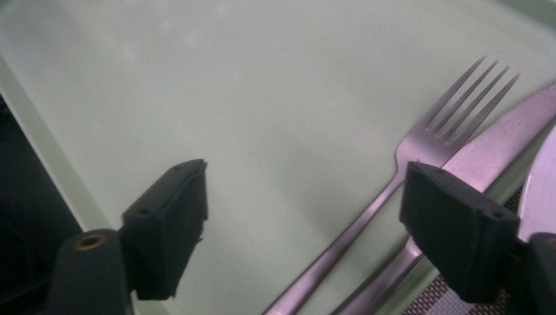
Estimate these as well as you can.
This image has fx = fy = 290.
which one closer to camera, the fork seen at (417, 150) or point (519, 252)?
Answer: point (519, 252)
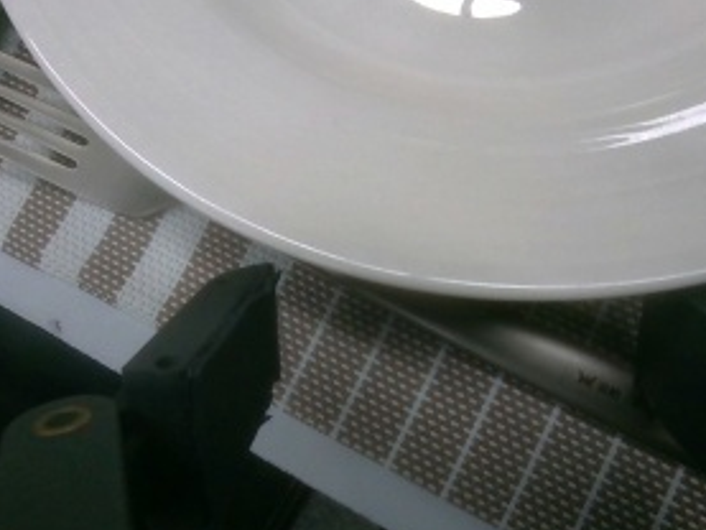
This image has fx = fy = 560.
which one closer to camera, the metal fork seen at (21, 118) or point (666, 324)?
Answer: point (666, 324)
